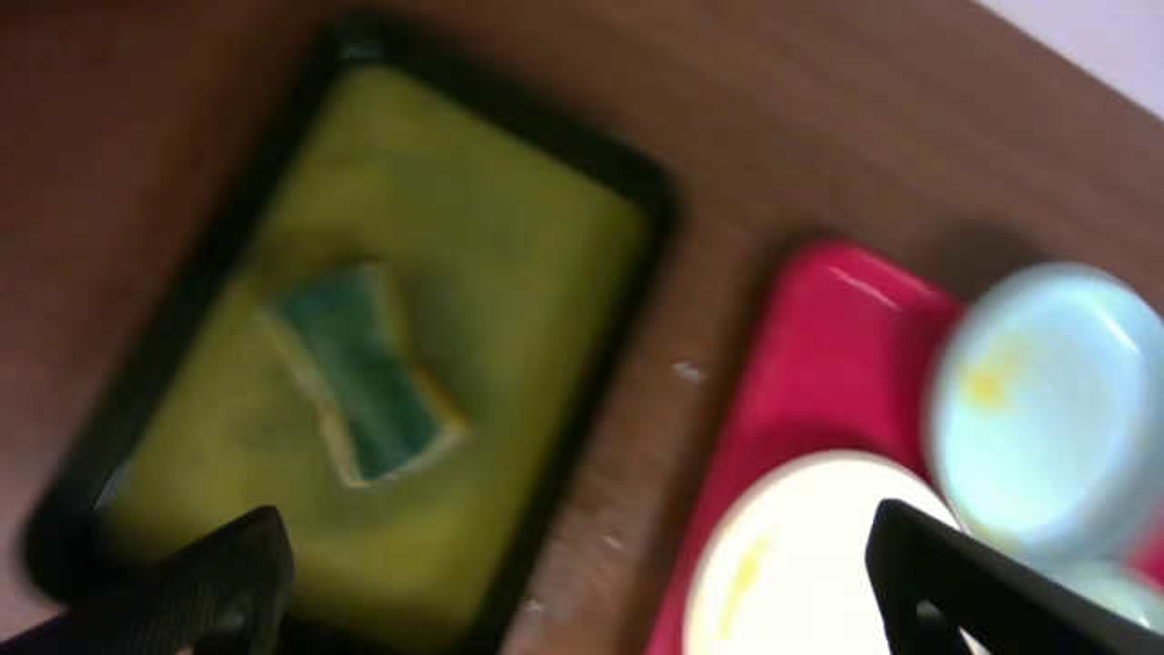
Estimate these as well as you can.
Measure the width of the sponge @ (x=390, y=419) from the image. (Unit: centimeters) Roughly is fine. 5 cm
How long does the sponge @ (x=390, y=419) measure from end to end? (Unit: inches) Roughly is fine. 4 in
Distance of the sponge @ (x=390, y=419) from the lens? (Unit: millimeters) 271 mm
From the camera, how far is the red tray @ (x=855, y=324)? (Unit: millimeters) 360 mm
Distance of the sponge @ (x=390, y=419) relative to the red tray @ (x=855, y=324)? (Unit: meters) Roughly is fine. 0.27 m
